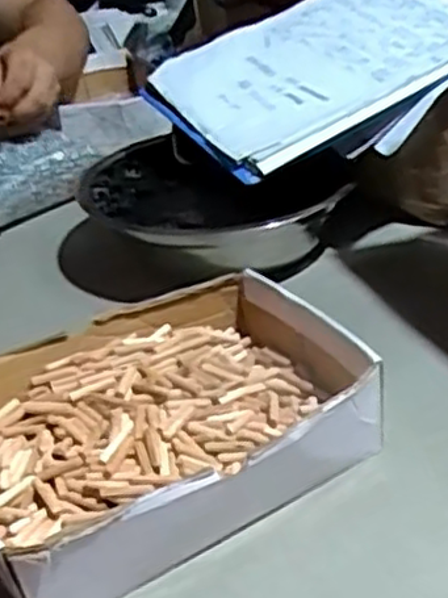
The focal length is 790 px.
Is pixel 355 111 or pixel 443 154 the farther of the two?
pixel 443 154

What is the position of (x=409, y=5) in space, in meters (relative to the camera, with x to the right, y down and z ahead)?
(0.169, -0.262, 0.747)

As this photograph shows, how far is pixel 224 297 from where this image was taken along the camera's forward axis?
0.584 meters

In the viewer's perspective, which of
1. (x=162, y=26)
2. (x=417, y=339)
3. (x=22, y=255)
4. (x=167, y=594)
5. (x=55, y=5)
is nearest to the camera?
(x=167, y=594)

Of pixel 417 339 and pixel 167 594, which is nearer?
pixel 167 594

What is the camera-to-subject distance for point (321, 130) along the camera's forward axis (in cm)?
63.1

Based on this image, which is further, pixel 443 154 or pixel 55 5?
pixel 55 5

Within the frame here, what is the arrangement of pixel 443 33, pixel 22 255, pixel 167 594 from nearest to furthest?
1. pixel 167 594
2. pixel 443 33
3. pixel 22 255

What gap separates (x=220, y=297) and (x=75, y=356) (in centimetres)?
11.1

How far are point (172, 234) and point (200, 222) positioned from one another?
1.30 inches

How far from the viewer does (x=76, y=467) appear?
0.472 metres

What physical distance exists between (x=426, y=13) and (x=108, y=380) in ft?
1.443

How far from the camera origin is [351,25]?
2.465 ft

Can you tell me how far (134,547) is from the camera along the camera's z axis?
0.404 m

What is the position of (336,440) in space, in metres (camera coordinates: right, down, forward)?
(0.066, 0.083, 0.453)

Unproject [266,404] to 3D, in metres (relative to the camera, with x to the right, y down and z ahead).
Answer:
(0.027, 0.069, 0.516)

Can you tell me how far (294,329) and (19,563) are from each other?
0.853ft

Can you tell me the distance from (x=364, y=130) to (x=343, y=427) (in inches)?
11.43

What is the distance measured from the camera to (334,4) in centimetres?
78.1

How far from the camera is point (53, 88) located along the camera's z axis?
4.333ft

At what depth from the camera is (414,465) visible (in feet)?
1.550

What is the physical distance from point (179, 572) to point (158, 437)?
0.086 m

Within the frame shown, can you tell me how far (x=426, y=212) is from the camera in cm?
75.4
